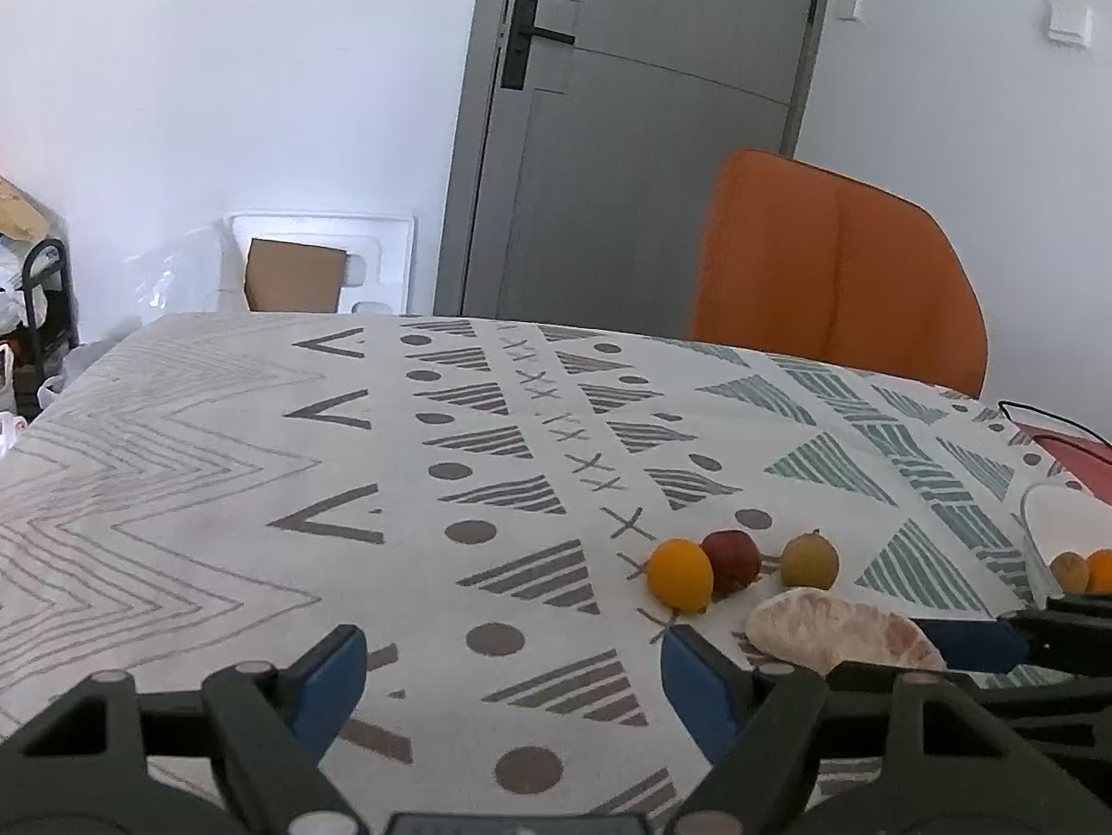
**Not the length, the width: how wide is the small orange fruit at [679, 570], in millimeters?**
24 mm

**How far off is the small orange fruit at [679, 570] from whoever took this picture?
Options: 225 mm | 427 mm**
225 mm

